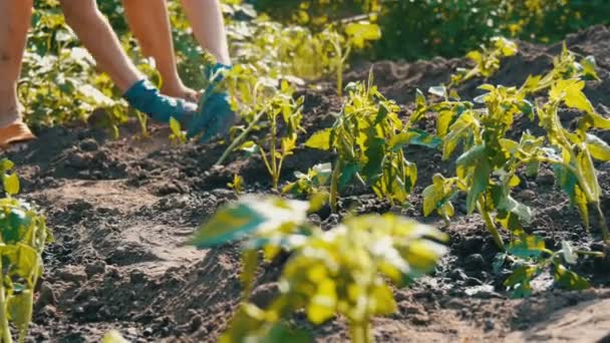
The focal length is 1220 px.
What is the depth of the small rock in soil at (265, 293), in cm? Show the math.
Edges: (275, 281), (255, 304)
Real span ≈ 6.9 cm
Span in the image = √((275 - 255)² + (304 - 281)²) = 30 px
Depth = focal length × real span / span in the image = 1220 × 6.9 / 30 = 280.6 cm
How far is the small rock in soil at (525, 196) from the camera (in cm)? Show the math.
Edges: (514, 197), (535, 194)
Real span ≈ 6.3 cm
Span in the image = √((535 - 514)² + (197 - 194)²) = 21 px
Depth = focal length × real span / span in the image = 1220 × 6.3 / 21 = 366.0 cm
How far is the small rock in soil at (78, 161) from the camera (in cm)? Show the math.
Edges: (67, 162), (91, 162)
Real span ≈ 9.4 cm
Span in the image = 91 - 67 = 24 px
Depth = focal length × real span / span in the image = 1220 × 9.4 / 24 = 477.8 cm
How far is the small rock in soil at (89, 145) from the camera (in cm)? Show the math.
Edges: (79, 145), (99, 145)
Real span ≈ 8.0 cm
Span in the image = 99 - 79 = 20 px
Depth = focal length × real span / span in the image = 1220 × 8.0 / 20 = 488.0 cm
